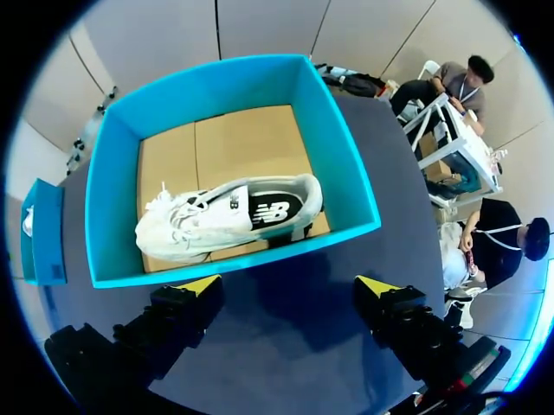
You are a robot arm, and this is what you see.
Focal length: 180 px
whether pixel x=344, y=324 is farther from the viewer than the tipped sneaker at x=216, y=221 yes
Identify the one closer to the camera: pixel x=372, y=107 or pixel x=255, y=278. pixel x=255, y=278
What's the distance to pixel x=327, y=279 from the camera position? around 304 millimetres
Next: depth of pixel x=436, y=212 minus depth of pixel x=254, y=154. around 1006 millimetres
